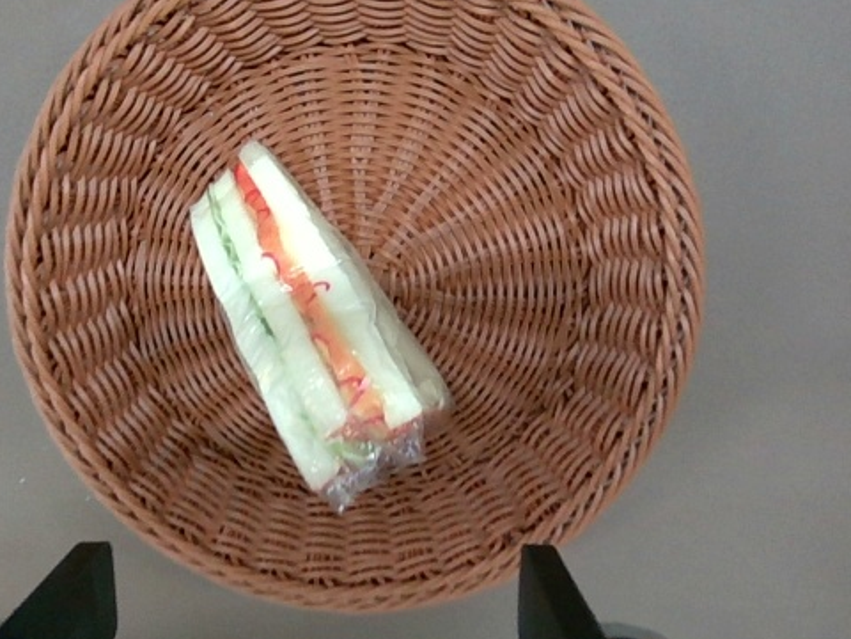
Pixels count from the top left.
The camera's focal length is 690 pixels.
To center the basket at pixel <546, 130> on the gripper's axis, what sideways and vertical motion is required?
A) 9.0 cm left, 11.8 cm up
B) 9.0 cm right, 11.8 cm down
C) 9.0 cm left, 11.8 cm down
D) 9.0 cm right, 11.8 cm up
D

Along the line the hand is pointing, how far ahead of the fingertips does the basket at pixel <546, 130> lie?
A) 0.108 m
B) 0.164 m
B

